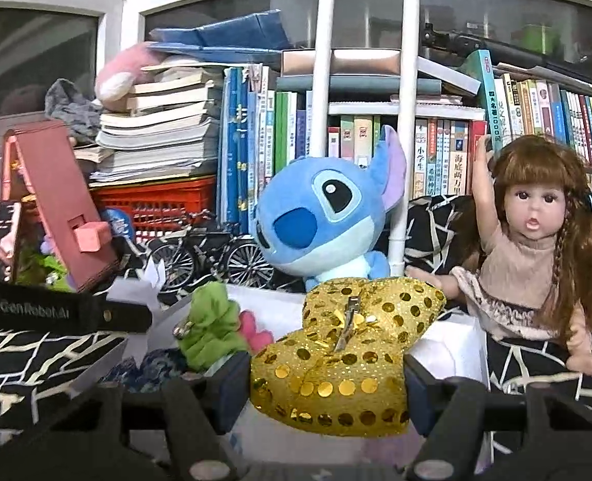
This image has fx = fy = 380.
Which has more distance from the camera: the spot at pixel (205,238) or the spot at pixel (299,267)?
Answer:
spot at pixel (205,238)
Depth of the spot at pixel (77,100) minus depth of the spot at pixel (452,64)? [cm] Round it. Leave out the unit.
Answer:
18
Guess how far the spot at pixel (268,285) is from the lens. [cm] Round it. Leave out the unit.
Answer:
50
